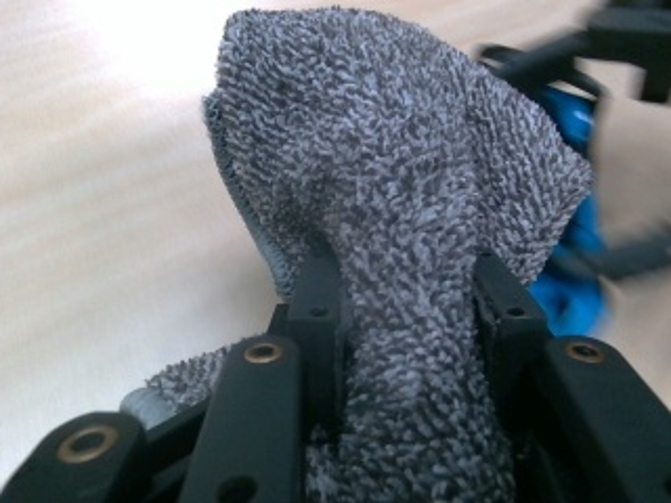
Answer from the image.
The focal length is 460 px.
Prompt: distance from camera to the spot at <368, 70> in millimetres? Answer in JSON.
Response: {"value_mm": 87}

Prompt: Using depth, how far is the spot at <546, 61> from the spot at <384, 361> in millimetres? Answer in JSON.
Response: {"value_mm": 167}

Prompt: Estimate the distance that separates the spot at <368, 70> and the spot at <242, 355>. Use millimetres. Answer in JSON.
Response: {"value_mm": 57}

Prompt: I'd like the distance from the camera to the spot at <445, 374>. Use millimetres. Answer in JSON.
Response: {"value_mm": 70}

Prompt: Using depth, how far is the spot at <405, 93> from the spot at <665, 355> in millimetres? Answer in JSON.
Response: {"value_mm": 186}

Prompt: From the camera's point of view, which is nearer: the spot at <242, 355> or the spot at <665, 355>? Answer in JSON.
Response: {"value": "spot at <242, 355>"}

Prompt: How far does the spot at <384, 361> lie from the point of view of this shot in millimetres? Answer in JSON.
Response: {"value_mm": 72}

